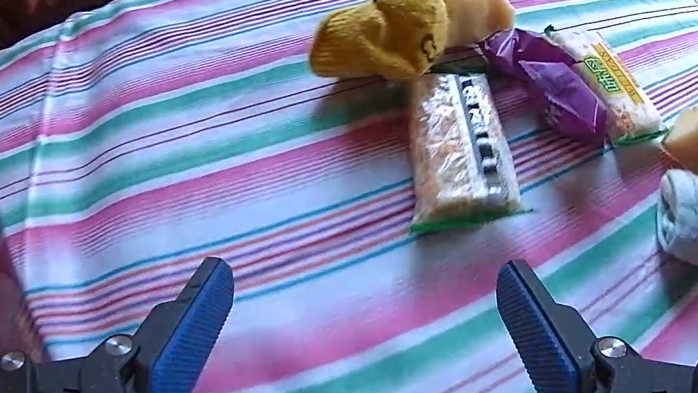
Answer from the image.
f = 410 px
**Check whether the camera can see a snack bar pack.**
yes

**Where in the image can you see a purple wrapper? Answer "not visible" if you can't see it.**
(555, 80)

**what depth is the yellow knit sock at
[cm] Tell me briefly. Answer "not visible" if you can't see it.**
20.9 cm from the camera.

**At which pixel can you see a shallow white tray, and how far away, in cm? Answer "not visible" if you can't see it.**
not visible

